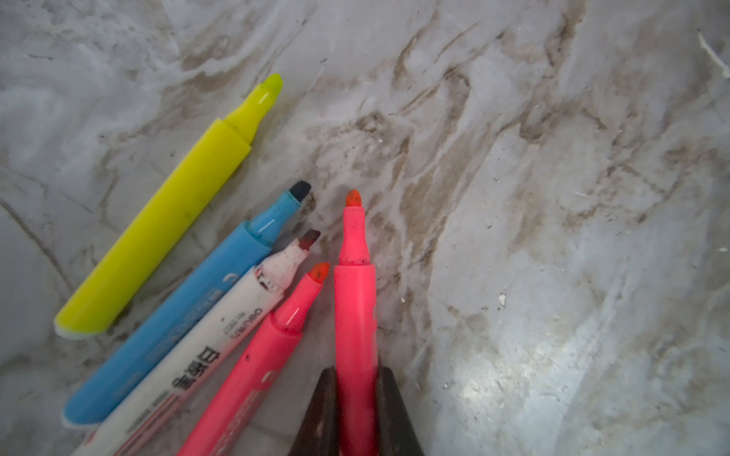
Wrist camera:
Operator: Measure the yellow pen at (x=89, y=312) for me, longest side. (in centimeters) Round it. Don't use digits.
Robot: twelve centimetres
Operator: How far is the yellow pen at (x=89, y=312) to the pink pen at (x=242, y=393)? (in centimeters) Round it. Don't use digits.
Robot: six centimetres
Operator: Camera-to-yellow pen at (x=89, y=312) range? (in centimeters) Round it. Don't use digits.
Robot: nine centimetres
